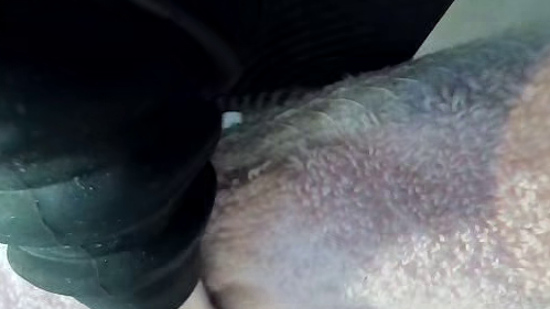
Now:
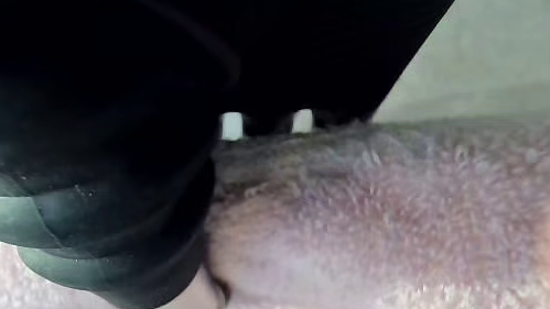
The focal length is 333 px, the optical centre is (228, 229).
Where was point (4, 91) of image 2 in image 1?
on the gripper
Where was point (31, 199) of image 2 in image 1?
on the gripper
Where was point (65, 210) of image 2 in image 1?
on the gripper
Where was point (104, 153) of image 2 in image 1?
on the gripper
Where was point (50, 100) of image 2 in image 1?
on the gripper
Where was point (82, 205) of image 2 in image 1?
on the gripper
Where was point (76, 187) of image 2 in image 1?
on the gripper
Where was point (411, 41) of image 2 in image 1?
on the gripper
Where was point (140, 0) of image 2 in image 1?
on the gripper
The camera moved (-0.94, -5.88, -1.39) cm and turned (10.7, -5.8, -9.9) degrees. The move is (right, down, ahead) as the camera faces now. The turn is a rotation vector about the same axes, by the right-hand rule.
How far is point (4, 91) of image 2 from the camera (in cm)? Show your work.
Match in image 1: it moves with the camera, so can't triangulate
Depth ≈ 4.2 cm
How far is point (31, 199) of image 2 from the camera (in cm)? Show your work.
Match in image 1: it moves with the camera, so can't triangulate
Depth ≈ 5.4 cm
